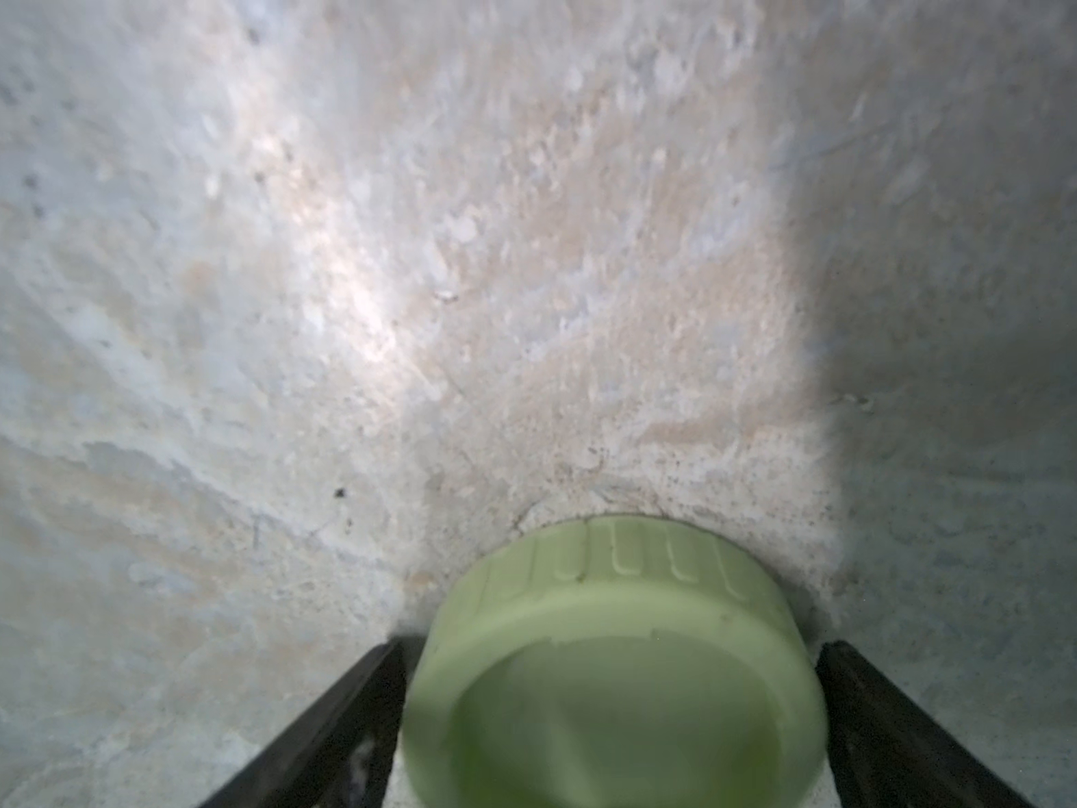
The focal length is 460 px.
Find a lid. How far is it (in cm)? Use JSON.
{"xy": [614, 691], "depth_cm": 8.7}
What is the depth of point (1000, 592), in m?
0.099
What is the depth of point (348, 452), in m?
0.083
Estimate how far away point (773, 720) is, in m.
0.082
